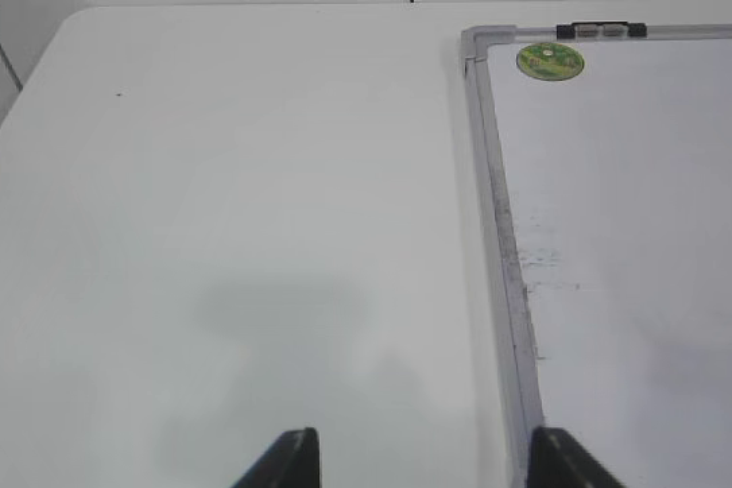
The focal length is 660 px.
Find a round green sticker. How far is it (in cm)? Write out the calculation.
Pixel: (547, 61)
Opposite edges: (516, 62), (584, 62)
Size in the image = 584 − 516 = 68 px
Actual size ≈ 5.4 cm
Distance = focal length × actual size / size in the image = 660 × 5.4 / 68 = 52.4 cm
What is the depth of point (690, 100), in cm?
50.6
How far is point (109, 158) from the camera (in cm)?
48.1
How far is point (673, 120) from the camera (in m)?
0.492
